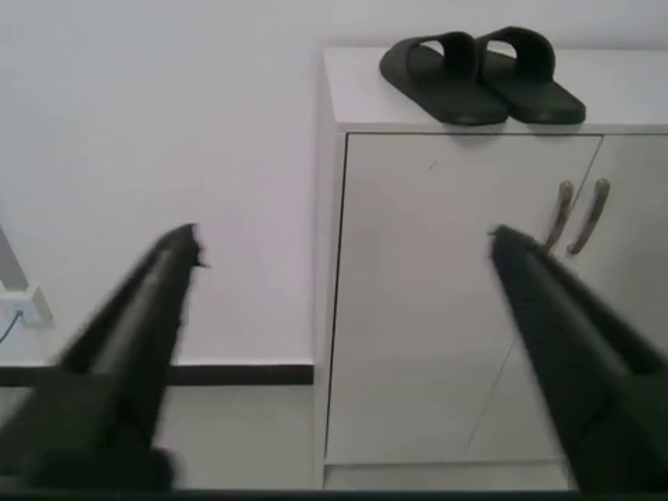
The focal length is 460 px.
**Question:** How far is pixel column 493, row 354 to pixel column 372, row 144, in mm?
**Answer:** 335 mm or so.

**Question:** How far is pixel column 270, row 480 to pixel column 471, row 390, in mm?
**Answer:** 406 mm or so.

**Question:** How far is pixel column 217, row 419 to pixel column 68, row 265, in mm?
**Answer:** 403 mm or so.

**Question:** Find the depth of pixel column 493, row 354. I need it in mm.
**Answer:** About 570 mm.

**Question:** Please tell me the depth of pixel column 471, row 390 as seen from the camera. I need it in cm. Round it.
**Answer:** Depth: 62 cm.

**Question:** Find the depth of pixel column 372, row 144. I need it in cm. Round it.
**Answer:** Roughly 37 cm from the viewpoint.

